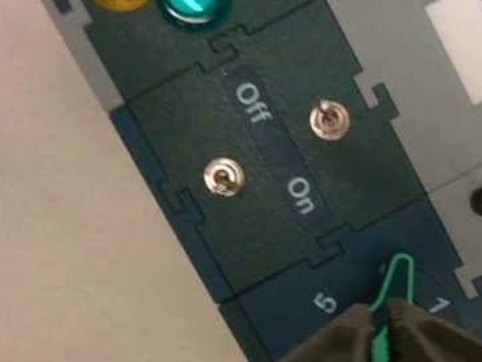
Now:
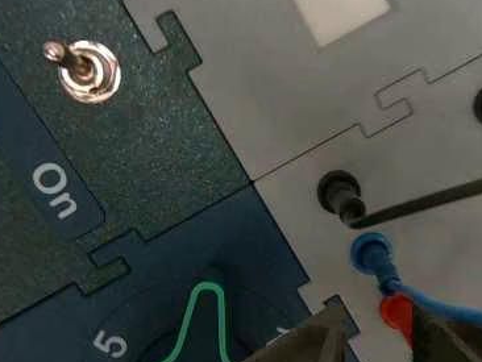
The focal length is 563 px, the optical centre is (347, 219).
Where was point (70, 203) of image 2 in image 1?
[309, 204]
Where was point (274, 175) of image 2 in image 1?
[442, 189]
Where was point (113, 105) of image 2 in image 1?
[343, 142]
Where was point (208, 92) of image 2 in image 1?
[402, 134]
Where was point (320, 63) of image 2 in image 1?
[474, 116]
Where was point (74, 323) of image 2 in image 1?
[304, 286]
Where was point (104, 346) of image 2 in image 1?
[321, 304]
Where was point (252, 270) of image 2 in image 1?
[423, 255]
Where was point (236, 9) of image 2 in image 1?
[422, 82]
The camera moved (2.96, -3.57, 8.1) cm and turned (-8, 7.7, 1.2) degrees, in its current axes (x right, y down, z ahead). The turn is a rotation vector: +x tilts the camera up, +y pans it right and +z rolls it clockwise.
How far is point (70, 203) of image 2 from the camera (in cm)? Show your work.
Match in image 1: (309, 204)
Lens distortion: small
Corrected for the turn = (309, 204) rotated by (8, -7.7, -1.2) degrees = (229, 125)
Shift in x = 229 - 70 = 159 px
Pixels from centre = 229 - 347 = -118 px
Depth = (focal length × move right - pixels from centre × move ahead) / shift = (563 × 2.96 - (-118) × 8.1) / 159 = (1666.48 - (-955.8)) / 159 = 2622.28 / 159 = 16.5 cm
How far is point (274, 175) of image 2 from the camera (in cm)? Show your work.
Match in image 1: (442, 189)
Lens distortion: small
Corrected for the turn = (442, 189) rotated by (8, -7.7, -1.2) degrees = (365, 109)
Shift in x = 365 - 274 = 91 px
Pixels from centre = 365 - 347 = 18 px
Depth = (focal length × move right - pixels from centre × move ahead) / shift = (563 × 2.96 - 18 × 8.1) / 91 = (1666.48 - 145.8) / 91 = 1520.68 / 91 = 16.7 cm
